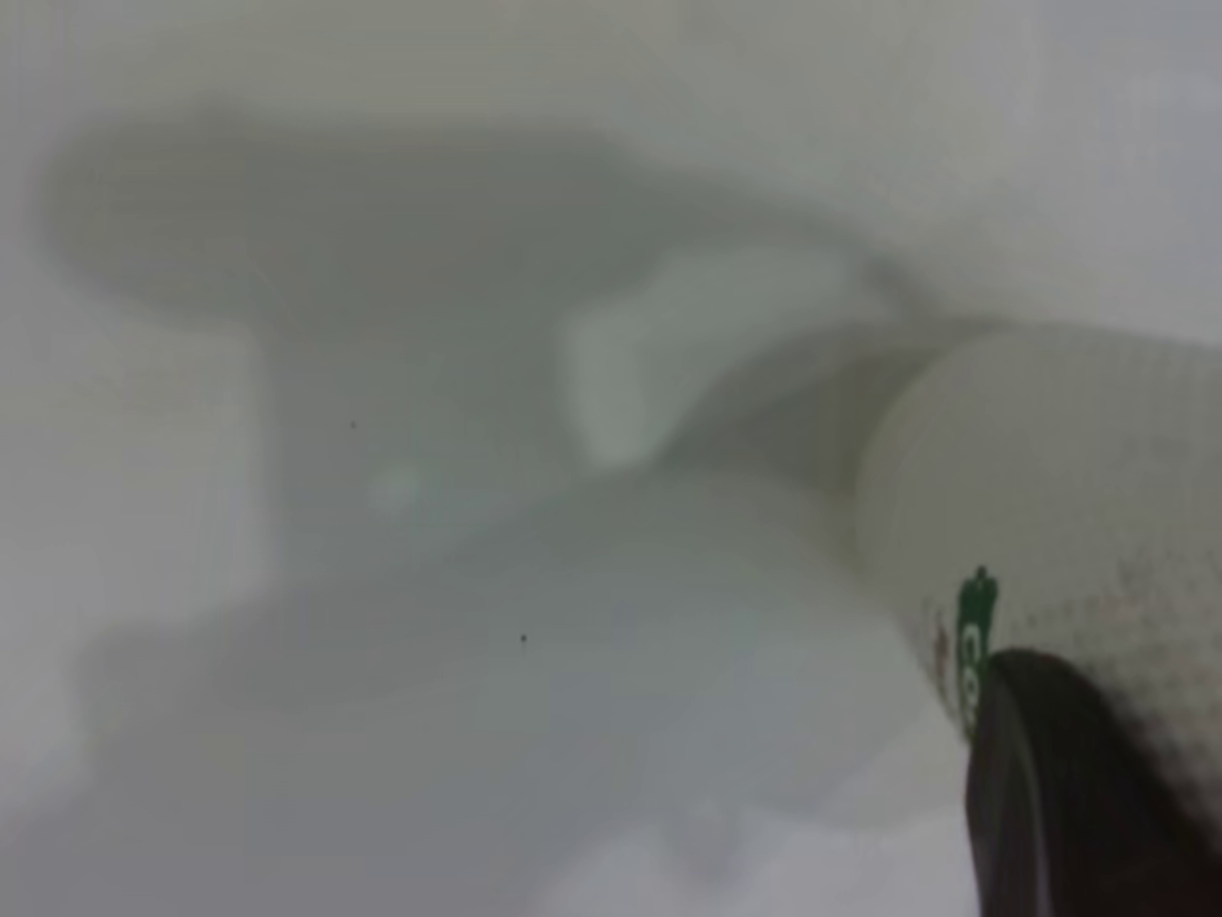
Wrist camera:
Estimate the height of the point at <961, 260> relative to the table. approx. 0.0 centimeters
